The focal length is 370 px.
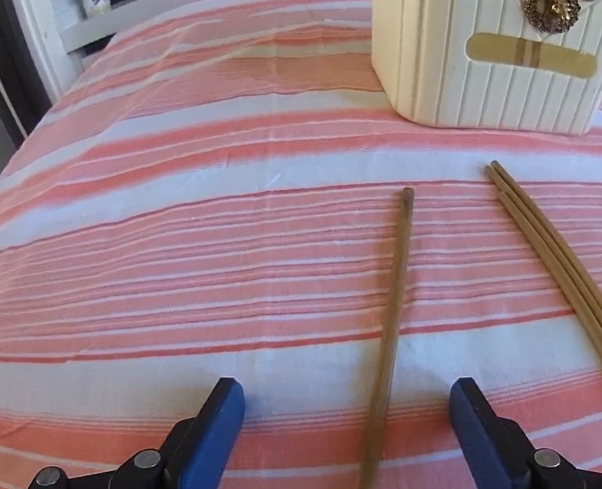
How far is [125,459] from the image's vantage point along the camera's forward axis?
10.6 cm

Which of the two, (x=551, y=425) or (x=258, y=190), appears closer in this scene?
(x=551, y=425)

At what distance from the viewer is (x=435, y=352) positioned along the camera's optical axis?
0.119 metres

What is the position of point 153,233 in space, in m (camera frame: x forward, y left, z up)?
(0.175, 0.074, 0.007)

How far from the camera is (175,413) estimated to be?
0.381ft

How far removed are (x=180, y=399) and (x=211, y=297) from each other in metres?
0.043

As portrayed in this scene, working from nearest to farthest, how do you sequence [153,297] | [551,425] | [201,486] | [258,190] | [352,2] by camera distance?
[201,486], [551,425], [153,297], [258,190], [352,2]

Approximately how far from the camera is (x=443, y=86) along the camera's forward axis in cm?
18.9

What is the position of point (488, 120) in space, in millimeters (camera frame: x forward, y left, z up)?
(203, -115, 82)

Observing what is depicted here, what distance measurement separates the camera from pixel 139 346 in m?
0.135

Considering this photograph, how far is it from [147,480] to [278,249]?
0.357 ft

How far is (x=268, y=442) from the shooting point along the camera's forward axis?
0.349 ft

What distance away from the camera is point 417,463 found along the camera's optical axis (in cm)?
9.6

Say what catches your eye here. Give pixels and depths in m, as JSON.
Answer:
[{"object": "white ribbed holder", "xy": [496, 57], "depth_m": 0.170}]

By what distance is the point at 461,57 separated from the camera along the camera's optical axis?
0.567ft

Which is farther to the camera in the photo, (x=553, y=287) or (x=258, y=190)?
(x=258, y=190)

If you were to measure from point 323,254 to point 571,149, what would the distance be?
0.186 metres

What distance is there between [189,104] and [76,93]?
241 mm
